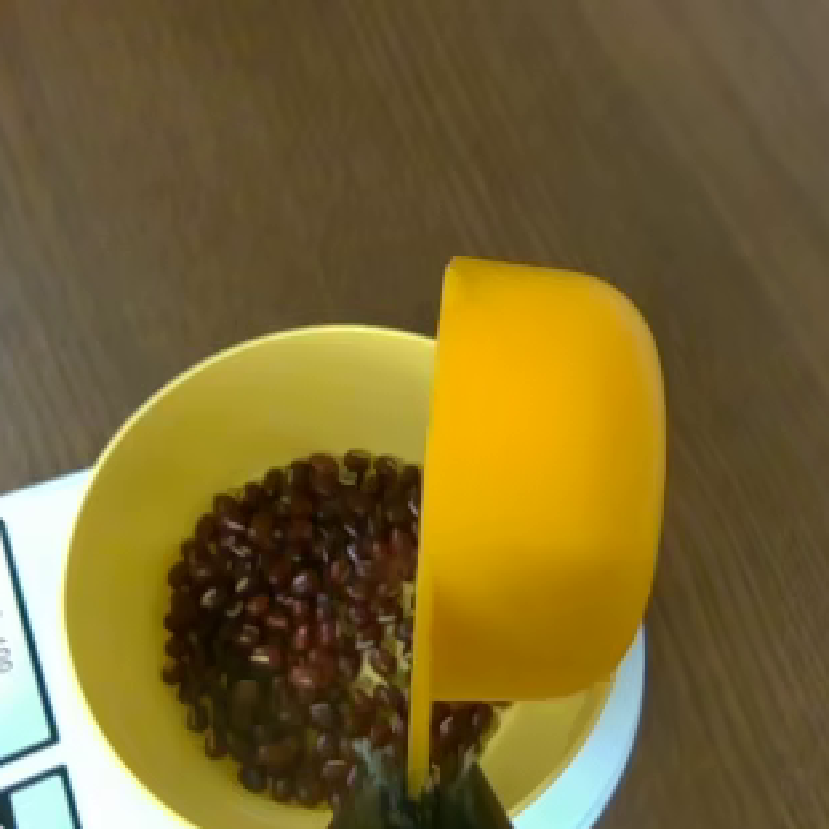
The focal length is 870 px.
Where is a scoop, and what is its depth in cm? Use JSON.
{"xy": [542, 462], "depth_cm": 10.7}
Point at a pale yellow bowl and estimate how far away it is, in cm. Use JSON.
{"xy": [318, 387], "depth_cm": 21.8}
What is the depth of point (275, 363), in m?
0.208
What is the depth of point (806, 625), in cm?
28.0
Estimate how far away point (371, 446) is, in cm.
23.7
